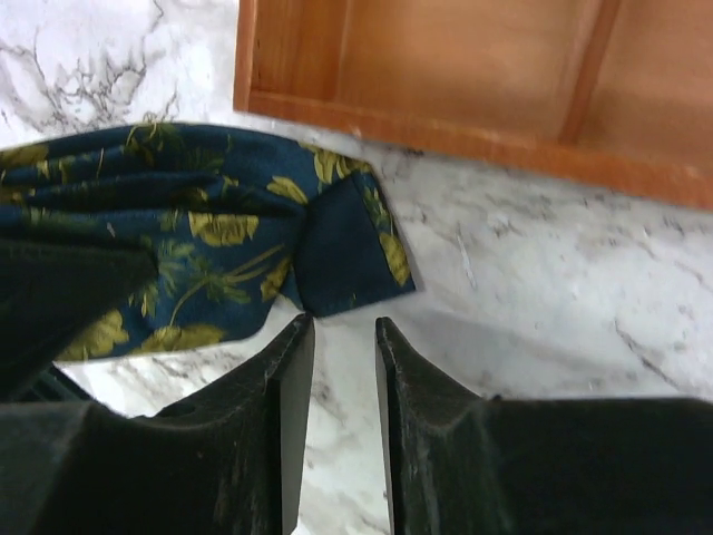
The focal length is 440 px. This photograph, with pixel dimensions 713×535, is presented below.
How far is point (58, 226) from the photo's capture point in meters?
0.123

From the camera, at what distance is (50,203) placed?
0.433ft

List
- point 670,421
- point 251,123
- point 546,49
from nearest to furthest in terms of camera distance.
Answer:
1. point 670,421
2. point 546,49
3. point 251,123

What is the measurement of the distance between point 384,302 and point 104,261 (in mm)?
99

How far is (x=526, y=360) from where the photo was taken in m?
0.152

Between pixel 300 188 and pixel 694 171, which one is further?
pixel 300 188

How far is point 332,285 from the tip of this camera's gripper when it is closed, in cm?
3.2

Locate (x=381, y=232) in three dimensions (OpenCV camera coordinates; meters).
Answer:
(0.008, -0.014, 0.163)

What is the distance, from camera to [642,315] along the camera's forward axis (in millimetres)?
132

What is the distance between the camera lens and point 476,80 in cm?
13.6

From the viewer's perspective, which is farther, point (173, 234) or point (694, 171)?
point (173, 234)

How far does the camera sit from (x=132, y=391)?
0.913 feet

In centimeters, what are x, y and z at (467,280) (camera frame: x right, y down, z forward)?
(3.8, 0.3, 15.6)

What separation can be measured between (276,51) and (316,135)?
47mm

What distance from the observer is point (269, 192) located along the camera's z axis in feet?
0.564

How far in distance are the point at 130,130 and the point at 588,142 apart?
0.489 ft

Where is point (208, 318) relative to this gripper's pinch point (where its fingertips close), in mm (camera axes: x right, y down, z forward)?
(-50, -2, 12)

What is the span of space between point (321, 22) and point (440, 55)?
4.0 cm

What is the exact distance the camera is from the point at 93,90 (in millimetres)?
231

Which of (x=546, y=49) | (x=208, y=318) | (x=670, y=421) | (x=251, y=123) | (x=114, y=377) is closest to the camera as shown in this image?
(x=670, y=421)

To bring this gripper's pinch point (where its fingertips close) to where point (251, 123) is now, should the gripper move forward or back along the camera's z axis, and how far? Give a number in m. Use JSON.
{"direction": "forward", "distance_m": 0.037}

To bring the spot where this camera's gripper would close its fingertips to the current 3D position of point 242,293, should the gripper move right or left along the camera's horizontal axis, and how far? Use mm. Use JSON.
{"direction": "left", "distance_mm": 38}

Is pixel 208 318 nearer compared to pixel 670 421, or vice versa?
pixel 670 421

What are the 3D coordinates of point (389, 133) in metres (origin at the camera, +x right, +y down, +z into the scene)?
(0.007, -0.034, 0.106)

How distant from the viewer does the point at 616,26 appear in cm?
11.7

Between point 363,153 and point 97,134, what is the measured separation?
9.2 centimetres

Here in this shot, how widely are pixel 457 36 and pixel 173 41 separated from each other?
0.441 feet
